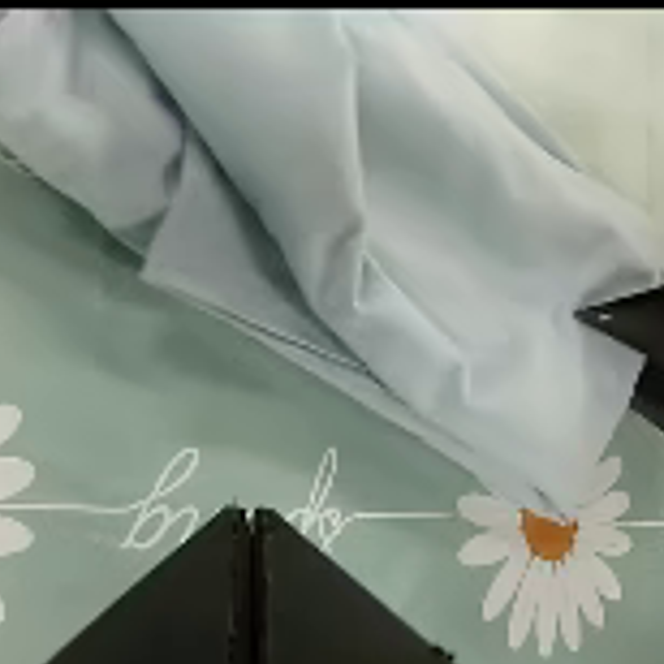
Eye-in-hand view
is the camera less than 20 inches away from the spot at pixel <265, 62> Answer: Yes.
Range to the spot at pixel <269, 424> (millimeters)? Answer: 403 millimeters.
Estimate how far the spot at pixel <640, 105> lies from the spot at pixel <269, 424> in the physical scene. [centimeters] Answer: 31.1 centimeters.
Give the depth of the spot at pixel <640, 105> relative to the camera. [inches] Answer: 23.1 inches.
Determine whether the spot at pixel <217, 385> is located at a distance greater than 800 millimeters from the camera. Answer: No.
